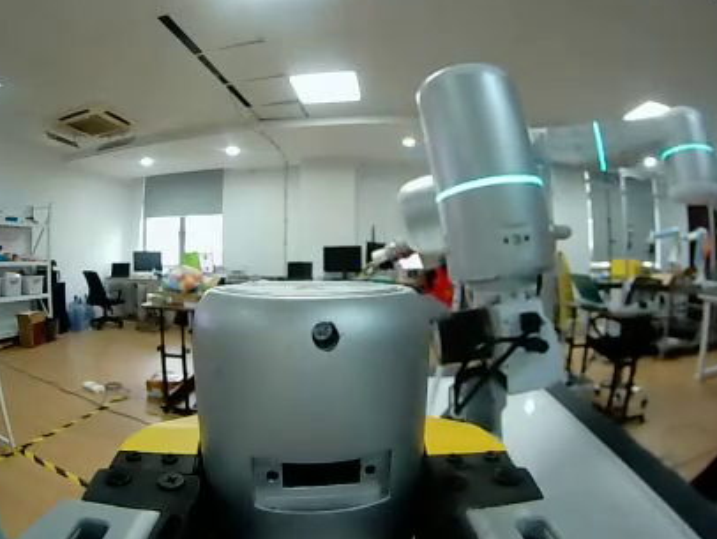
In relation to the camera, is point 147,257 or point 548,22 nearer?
point 548,22

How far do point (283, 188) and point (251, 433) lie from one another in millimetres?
5191

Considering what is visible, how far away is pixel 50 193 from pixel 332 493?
5.49m

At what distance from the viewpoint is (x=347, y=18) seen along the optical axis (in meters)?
2.12

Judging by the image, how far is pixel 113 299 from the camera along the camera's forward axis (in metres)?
4.46

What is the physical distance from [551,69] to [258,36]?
2443 mm

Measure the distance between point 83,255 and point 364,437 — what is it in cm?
571.8

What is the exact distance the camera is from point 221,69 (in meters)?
2.67

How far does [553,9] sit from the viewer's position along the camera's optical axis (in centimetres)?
179.4

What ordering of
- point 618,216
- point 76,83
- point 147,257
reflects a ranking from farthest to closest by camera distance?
1. point 147,257
2. point 618,216
3. point 76,83

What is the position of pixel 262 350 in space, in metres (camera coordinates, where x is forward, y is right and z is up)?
(0.065, -0.017, -0.015)

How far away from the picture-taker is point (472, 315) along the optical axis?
292 millimetres

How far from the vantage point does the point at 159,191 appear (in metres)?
5.07

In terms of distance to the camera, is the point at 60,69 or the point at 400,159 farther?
the point at 400,159

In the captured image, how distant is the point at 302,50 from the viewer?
251.0 cm

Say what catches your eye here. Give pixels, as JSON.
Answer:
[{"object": "probe", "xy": [311, 493]}]

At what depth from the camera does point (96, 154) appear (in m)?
3.88

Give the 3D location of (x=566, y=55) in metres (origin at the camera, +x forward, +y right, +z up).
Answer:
(2.346, 1.751, 1.703)
